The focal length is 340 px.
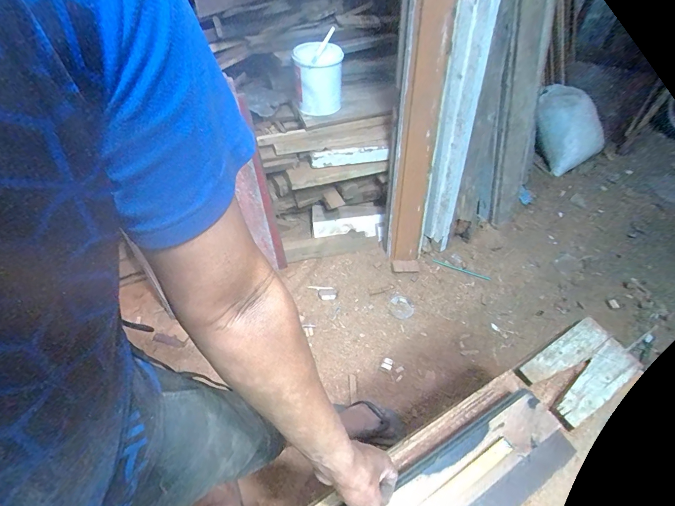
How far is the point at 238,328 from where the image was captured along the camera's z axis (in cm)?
29.3

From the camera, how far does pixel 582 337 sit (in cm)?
65.8

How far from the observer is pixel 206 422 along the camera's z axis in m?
0.468

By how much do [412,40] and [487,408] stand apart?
1084 millimetres

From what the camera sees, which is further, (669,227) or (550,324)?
(669,227)

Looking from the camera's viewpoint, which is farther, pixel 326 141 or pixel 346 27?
pixel 346 27

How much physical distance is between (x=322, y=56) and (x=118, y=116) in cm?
126.0

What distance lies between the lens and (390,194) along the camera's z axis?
1.458 m

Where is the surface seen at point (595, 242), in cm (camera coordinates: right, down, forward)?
(127.5, -5.0, 168.5)

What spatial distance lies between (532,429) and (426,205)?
3.356ft

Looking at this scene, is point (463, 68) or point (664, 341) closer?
point (463, 68)

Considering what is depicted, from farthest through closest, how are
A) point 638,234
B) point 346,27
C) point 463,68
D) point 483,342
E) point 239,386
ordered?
point 638,234 > point 346,27 > point 483,342 > point 463,68 > point 239,386

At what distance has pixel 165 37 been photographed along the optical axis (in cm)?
17.8

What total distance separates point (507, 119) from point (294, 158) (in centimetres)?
92.3

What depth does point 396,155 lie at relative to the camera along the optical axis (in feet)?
4.362

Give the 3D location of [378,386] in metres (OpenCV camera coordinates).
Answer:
(0.144, 0.474, 1.210)

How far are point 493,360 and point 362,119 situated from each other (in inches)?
42.60

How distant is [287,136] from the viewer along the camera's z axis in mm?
1304

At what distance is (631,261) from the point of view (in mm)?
1619

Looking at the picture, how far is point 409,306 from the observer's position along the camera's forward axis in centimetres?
138.6

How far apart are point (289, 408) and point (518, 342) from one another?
1.263 m

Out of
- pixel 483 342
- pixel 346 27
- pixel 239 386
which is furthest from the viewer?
pixel 346 27

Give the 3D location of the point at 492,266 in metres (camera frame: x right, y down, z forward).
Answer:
(0.684, 0.060, 1.507)
